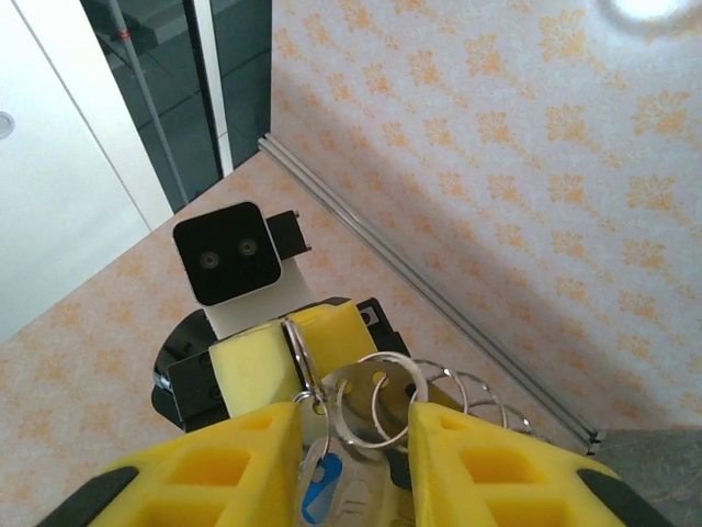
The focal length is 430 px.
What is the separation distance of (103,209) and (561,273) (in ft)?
8.264

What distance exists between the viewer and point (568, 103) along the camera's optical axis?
467 mm

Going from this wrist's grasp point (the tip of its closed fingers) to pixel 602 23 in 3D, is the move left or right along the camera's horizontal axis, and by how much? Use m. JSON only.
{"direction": "right", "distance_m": 0.229}

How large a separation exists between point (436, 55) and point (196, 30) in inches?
75.19

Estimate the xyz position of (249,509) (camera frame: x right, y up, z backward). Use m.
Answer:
(-0.014, -0.032, -0.055)

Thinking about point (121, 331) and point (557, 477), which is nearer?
point (557, 477)

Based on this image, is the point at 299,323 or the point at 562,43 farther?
the point at 562,43

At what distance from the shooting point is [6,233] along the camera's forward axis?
2.026 meters

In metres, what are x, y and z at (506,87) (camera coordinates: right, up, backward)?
(0.178, 0.204, -0.504)

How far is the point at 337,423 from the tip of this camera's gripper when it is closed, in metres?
0.020

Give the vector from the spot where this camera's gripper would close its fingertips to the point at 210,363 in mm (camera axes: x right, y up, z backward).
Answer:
(-62, -9, -86)

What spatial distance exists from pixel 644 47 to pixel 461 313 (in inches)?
24.19

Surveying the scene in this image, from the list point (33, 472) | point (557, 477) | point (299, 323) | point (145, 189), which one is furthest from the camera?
point (145, 189)

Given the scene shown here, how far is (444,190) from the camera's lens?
703 mm

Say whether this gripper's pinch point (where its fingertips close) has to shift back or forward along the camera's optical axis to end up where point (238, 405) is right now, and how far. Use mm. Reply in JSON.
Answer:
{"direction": "forward", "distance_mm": 28}

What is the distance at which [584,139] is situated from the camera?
48.2cm

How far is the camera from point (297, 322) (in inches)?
4.90

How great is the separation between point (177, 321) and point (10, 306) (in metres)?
2.248

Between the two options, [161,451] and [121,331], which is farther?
[121,331]

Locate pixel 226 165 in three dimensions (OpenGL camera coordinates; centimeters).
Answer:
(-92.6, 67.9, -307.2)

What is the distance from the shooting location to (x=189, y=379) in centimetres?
17.8

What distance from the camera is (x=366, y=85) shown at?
0.664 metres

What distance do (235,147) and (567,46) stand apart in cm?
315.5

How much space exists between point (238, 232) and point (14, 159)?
7.069 ft

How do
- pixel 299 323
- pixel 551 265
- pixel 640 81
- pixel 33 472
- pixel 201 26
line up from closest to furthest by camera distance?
pixel 299 323 → pixel 640 81 → pixel 551 265 → pixel 33 472 → pixel 201 26

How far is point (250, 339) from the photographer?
0.390 feet

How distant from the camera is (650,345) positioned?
0.616 metres
